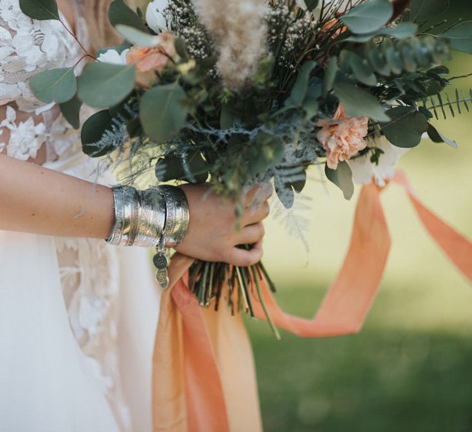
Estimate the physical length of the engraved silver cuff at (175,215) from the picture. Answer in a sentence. That's around 6.0 centimeters.
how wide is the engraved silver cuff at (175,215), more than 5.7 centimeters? No.
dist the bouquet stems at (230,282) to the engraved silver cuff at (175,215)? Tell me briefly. Approximately 13.4 centimeters.
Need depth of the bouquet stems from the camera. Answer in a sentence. That's 95.4 centimeters.
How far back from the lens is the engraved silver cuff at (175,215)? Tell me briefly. Depth: 85.7 centimeters.
